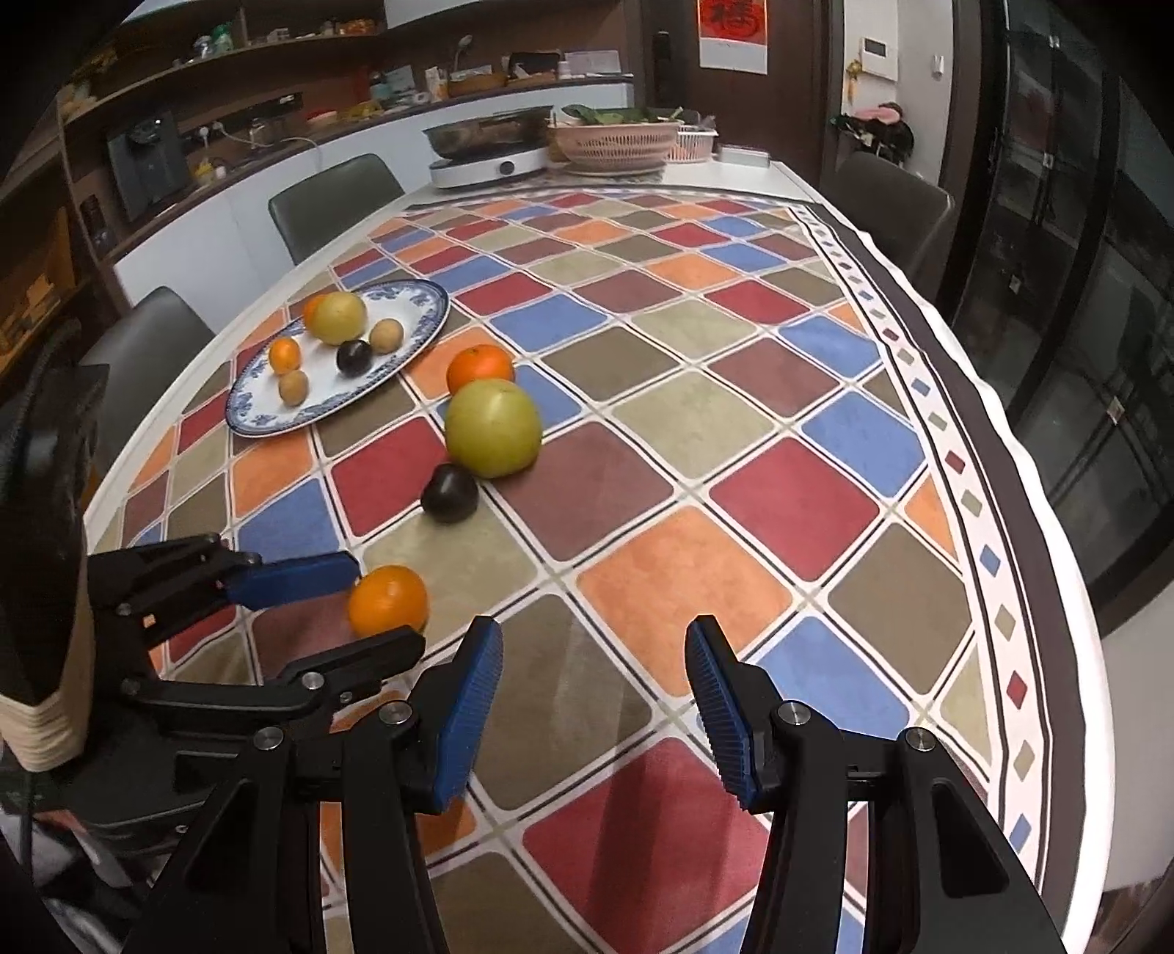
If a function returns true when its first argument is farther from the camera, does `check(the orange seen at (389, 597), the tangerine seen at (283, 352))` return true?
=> no
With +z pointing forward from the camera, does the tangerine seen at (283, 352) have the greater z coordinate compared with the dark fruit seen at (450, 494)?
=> yes
